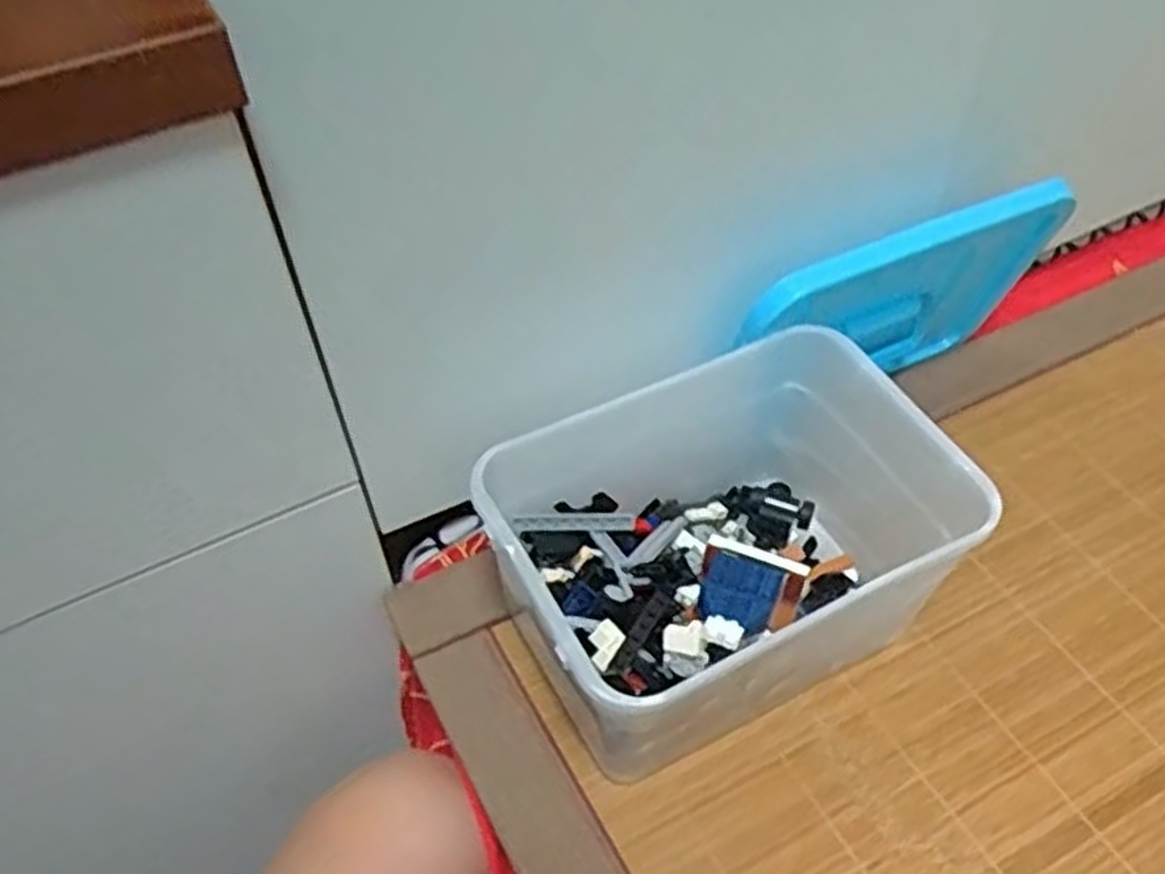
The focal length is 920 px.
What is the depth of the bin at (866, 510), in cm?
46.9
